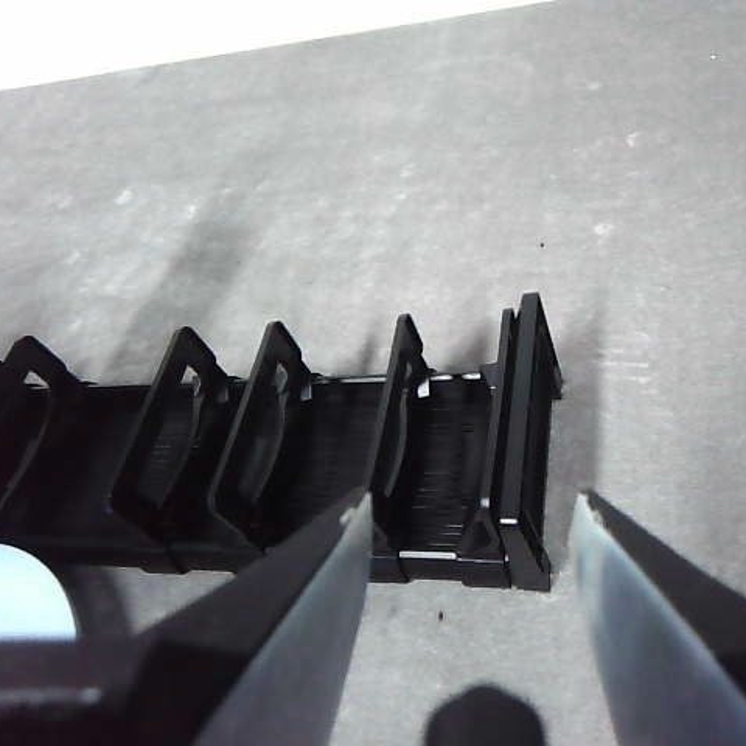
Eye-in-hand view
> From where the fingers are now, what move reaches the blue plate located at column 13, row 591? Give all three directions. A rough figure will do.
0.25 m to the left, 0.18 m down, 0.21 m forward.
